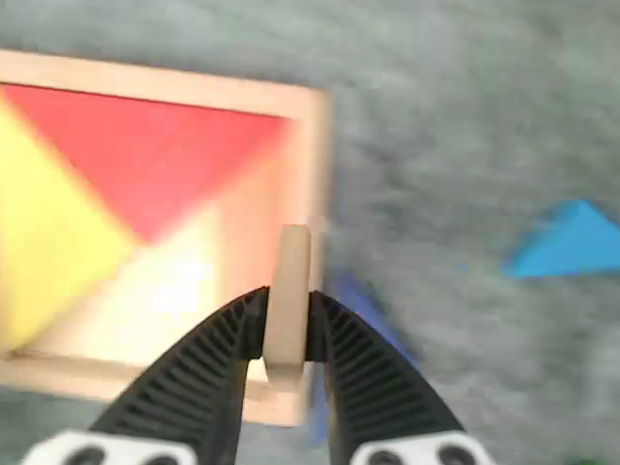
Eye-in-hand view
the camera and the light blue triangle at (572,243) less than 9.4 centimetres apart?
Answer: no
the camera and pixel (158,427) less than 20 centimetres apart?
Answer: yes
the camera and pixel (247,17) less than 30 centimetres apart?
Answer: yes
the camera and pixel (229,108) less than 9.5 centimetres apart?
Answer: no
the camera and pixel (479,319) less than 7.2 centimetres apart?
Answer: no
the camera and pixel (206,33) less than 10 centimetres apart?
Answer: no
